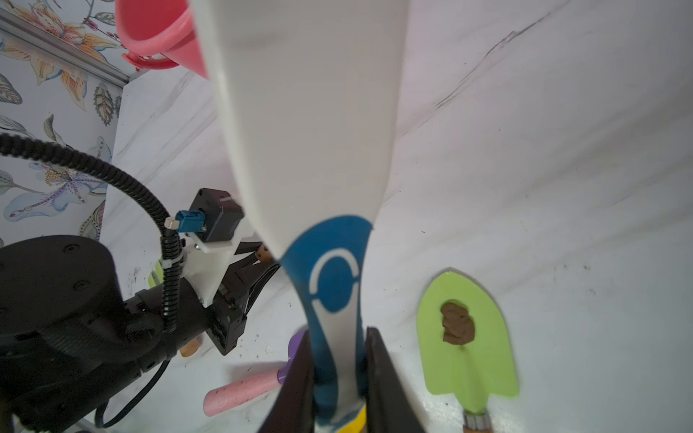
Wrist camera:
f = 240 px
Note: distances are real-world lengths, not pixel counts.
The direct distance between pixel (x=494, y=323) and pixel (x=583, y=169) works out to six inches.
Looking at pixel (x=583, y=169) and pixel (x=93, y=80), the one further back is pixel (x=93, y=80).
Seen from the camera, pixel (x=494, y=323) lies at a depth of eight inches.
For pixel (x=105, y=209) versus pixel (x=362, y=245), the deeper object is pixel (x=105, y=209).
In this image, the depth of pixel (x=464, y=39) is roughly ten inches.
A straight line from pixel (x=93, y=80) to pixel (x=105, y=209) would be thirteen inches long.
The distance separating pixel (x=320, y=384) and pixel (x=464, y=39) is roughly thirteen inches.
